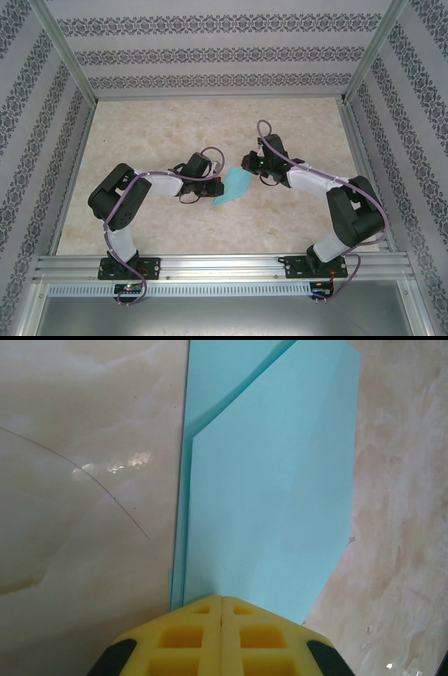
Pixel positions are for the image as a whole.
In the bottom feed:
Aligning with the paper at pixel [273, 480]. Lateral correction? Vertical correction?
right: 0.8 inches, then up: 1.4 inches
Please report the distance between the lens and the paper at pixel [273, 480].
4.2 inches
